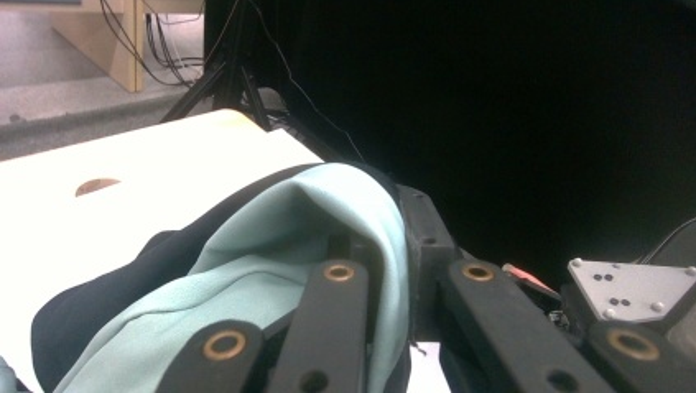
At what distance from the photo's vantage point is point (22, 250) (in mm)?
287

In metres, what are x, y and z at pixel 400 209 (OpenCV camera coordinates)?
(0.015, 0.004, 0.100)

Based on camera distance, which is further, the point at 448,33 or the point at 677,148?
the point at 448,33

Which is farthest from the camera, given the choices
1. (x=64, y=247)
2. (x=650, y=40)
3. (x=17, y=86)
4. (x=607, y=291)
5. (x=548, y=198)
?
(x=17, y=86)

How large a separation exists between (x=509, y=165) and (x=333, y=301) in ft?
2.603

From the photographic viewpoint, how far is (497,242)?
840 mm

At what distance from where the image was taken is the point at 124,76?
1447mm

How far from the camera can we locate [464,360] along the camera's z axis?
0.223 feet

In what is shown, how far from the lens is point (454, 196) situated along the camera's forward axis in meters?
0.867

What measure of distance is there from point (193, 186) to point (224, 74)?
107.9 cm

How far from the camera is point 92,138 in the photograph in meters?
1.225

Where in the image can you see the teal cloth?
(272,270)

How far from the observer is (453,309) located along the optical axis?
0.069 metres

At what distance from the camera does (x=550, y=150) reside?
71.5cm

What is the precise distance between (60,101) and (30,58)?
0.303 meters

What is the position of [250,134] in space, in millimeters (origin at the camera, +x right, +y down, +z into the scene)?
(-147, -95, 543)

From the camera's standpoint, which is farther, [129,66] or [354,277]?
[129,66]

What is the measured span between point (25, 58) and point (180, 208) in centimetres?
159.0
